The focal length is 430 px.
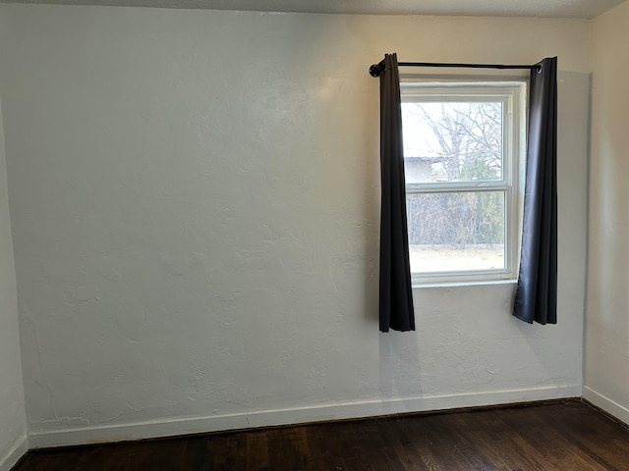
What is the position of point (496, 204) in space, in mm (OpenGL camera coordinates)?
(1117, 190, -2645)

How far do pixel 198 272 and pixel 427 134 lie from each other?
1542 mm

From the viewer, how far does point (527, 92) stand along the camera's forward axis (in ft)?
8.36

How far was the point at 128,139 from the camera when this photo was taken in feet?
7.38

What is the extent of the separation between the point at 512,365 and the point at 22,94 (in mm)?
3119

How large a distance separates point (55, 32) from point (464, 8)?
2.14m

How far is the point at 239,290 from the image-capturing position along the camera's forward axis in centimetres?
240

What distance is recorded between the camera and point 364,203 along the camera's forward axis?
2.45 m

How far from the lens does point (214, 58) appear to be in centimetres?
229

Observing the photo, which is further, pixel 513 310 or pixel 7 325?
pixel 513 310

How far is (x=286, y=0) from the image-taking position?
86.6 inches

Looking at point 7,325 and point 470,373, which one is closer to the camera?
point 7,325

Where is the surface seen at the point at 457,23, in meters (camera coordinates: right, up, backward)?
(0.81, 1.21, -2.46)

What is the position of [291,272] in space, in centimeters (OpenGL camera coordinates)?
(-13, -21, -243)

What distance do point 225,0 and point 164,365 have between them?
1.95m

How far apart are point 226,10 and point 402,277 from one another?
1.71 metres

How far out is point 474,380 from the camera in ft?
8.64

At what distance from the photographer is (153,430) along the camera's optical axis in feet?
7.80

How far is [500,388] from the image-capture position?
2658 millimetres

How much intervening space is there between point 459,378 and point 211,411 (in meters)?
1.48
